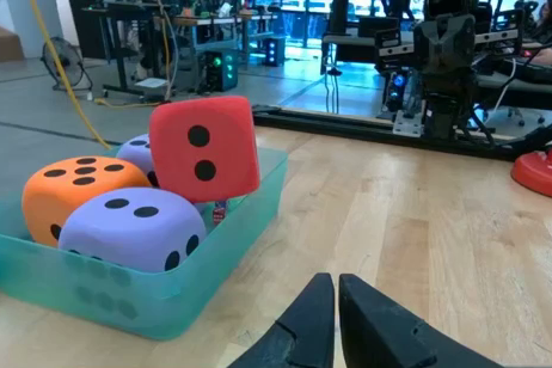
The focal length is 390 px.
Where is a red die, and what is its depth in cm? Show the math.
Position in the image: (203, 146)
Edge pixels: (151, 157), (255, 144)
Apparent size = √((255 − 151)² + (157 − 144)²) = 105 px
Physical size ≈ 8.1 cm
Distance = focal length × physical size ÷ apparent size = 390 × 8.1 ÷ 105 = 30.1 cm
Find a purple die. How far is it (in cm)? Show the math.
Position in the image: (134, 230)
Edge pixels: (76, 209), (198, 244)
Apparent size = √((198 − 76)² + (244 − 209)²) = 127 px
Physical size ≈ 8.6 cm
Distance = focal length × physical size ÷ apparent size = 390 × 8.6 ÷ 127 = 26.4 cm
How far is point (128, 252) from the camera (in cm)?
24.6
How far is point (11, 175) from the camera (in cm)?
235.8
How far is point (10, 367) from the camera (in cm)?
24.8
